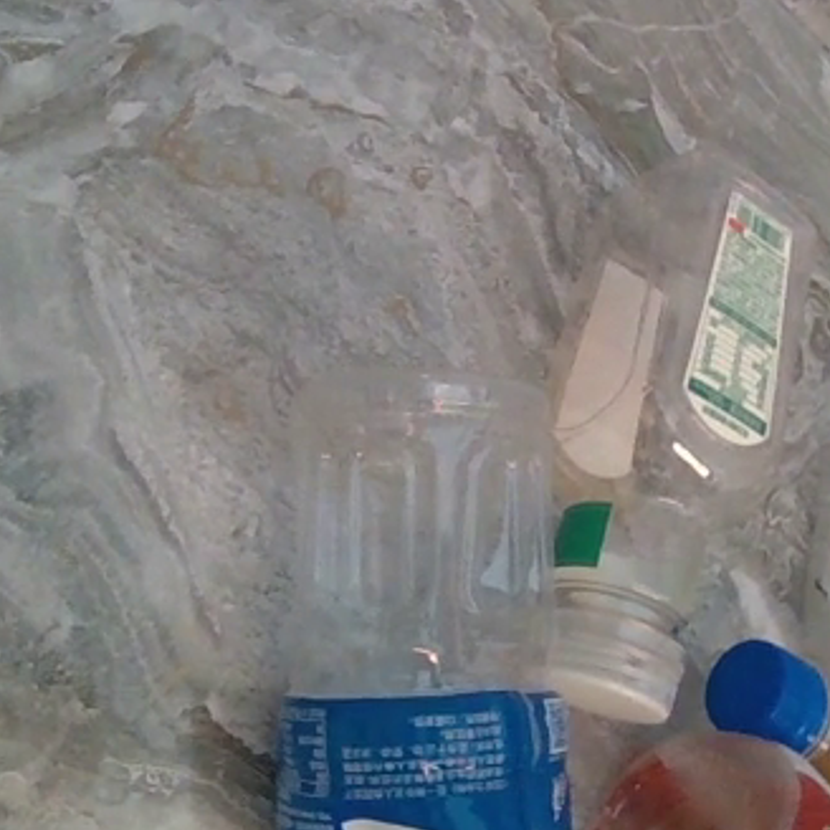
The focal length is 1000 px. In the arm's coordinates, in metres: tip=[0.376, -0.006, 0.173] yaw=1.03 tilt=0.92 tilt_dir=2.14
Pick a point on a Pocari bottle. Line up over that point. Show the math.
Pocari bottle: at (418, 563)
Spot straight below the gripper: (59, 723)
Error right in the image ≈ 0.062 m
Error up in the image ≈ 0.033 m
Image right, in the arm's axes = (cos(yaw), sin(yaw)) = (cos(1.03), sin(1.03)) = (0.515, 0.857)
Image up, in the arm's axes = (-sin(yaw), cos(yaw)) = (-0.857, 0.515)
Move = error right × image right + error up × image up = 0.062 × (0.515, 0.857) + 0.033 × (-0.857, 0.515) = (0.004, 0.070) m
New position = tip + move = (0.376, -0.006) + (0.004, 0.070) = (0.380, 0.064) m
Distance to move = √(0.004² + 0.070²) = 0.070 m
Lined up before moving (within 0.02 m)? 0.070 ≥ 0.02, so no
